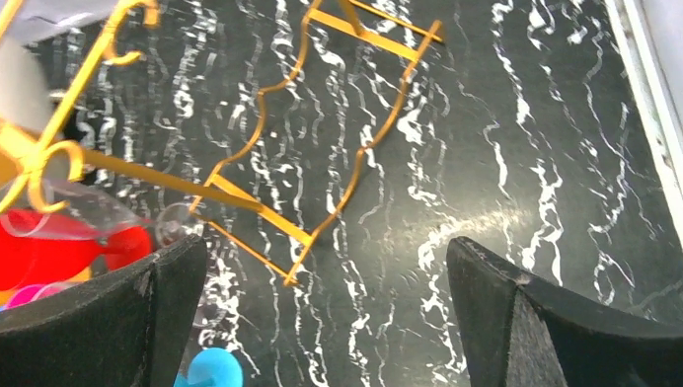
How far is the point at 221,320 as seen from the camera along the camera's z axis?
528 mm

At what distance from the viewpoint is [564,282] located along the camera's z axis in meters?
0.431

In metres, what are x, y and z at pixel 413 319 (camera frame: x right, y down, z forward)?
(0.078, 0.137, 0.466)

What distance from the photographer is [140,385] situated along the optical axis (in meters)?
0.102

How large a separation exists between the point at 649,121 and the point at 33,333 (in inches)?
20.82

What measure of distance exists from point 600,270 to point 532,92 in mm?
202

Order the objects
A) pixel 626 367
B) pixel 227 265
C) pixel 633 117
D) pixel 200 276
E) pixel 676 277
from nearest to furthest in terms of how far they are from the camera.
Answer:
pixel 626 367, pixel 200 276, pixel 676 277, pixel 633 117, pixel 227 265

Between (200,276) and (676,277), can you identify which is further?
(676,277)

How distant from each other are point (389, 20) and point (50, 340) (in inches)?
21.04

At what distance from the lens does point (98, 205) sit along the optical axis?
42.4cm

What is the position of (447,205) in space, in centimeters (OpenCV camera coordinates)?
(11.8, 1.4, 47.7)

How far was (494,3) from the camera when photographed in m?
0.501

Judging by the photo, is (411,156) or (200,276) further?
(411,156)

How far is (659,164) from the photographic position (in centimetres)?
42.5

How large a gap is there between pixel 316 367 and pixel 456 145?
0.299 meters

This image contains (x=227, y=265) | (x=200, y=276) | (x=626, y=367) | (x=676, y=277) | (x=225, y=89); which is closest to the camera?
(x=626, y=367)

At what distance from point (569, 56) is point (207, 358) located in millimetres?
548

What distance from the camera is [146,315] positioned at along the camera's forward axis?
10.5 cm

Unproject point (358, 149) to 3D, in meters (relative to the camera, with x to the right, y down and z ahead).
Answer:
(0.021, -0.053, 0.517)

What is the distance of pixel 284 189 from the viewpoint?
53.5 centimetres

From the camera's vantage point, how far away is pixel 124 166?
29.8 cm

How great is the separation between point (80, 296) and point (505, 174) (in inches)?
17.50

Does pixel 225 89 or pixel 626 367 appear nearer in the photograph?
pixel 626 367
